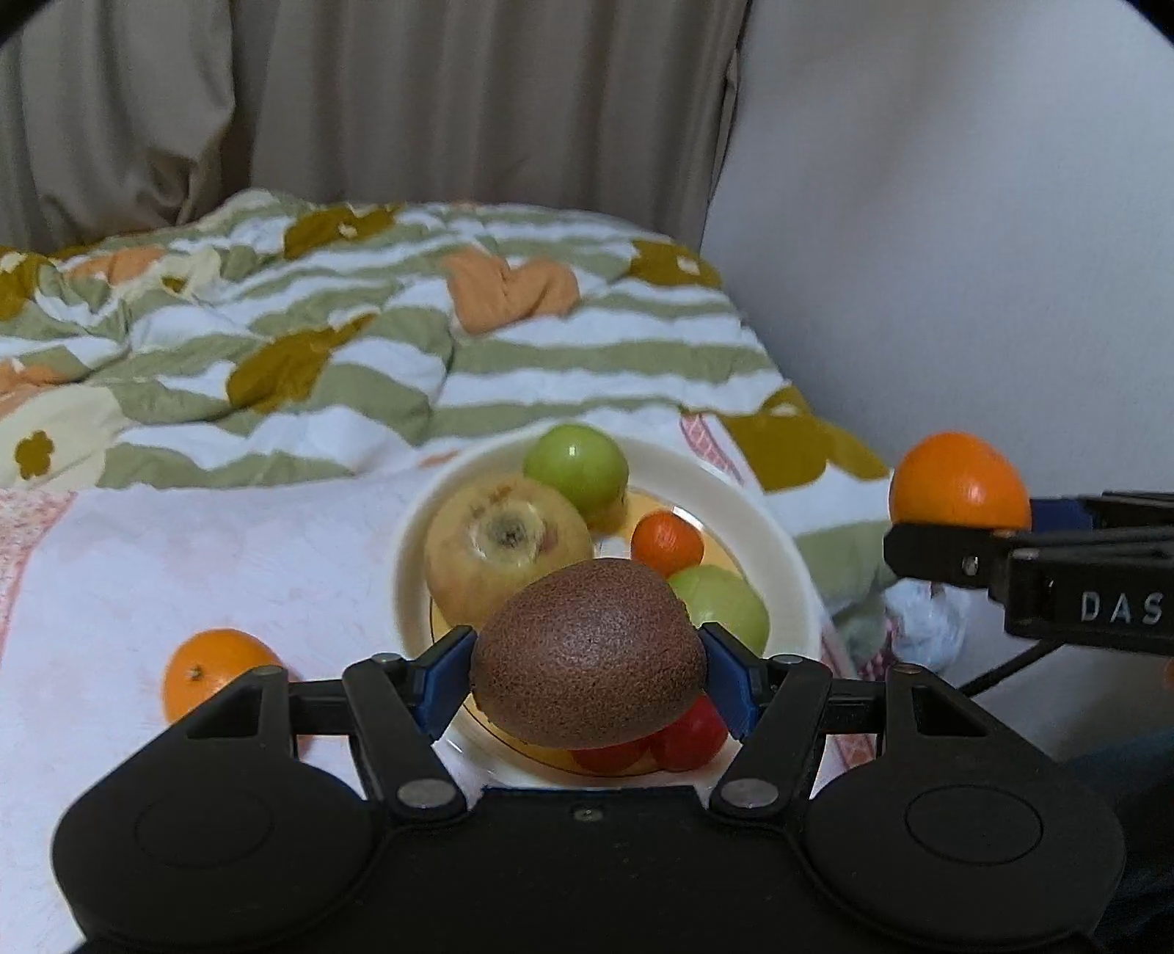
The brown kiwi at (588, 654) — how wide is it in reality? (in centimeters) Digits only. 5.9
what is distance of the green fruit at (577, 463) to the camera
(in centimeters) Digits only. 25.8
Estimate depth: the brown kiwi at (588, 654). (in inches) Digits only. 5.0
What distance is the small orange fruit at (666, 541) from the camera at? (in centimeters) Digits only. 25.9
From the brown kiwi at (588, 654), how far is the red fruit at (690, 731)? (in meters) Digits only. 0.098
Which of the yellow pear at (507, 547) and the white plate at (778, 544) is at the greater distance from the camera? white plate
